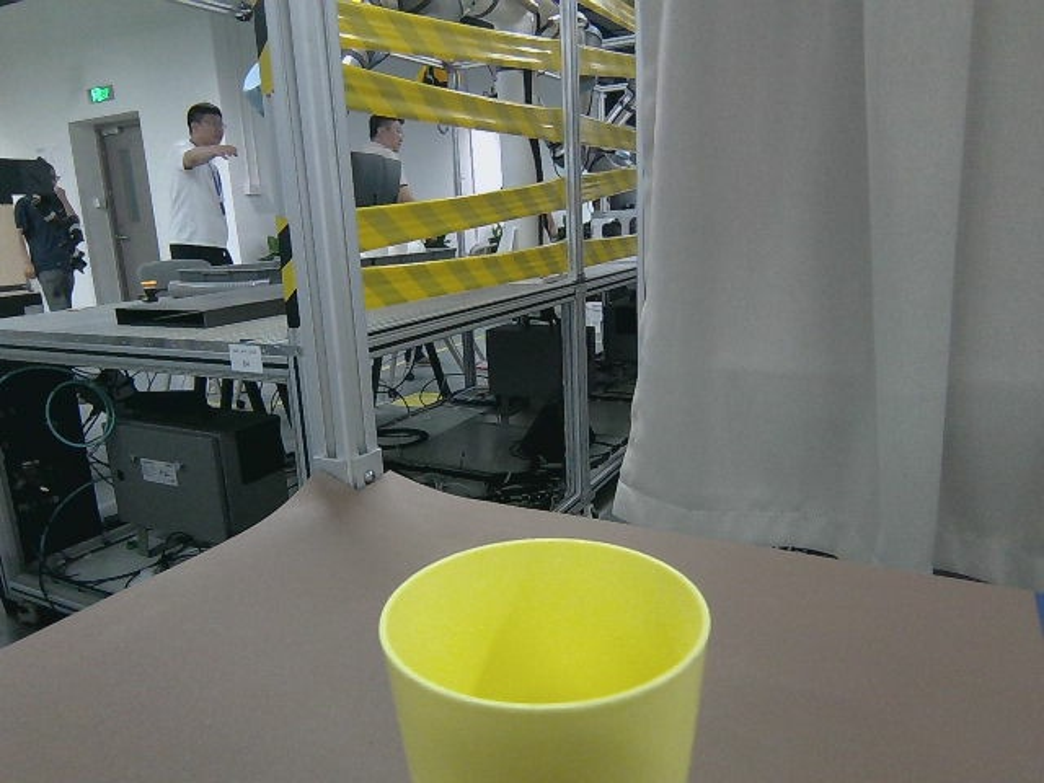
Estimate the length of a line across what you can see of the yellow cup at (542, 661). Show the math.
Real span ~ 6.9 cm
Edges: (387, 661), (702, 661)
Apparent span = 702 - 387 = 315 px
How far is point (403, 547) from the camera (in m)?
0.431
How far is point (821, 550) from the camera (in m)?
1.006
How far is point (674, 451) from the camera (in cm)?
102.2
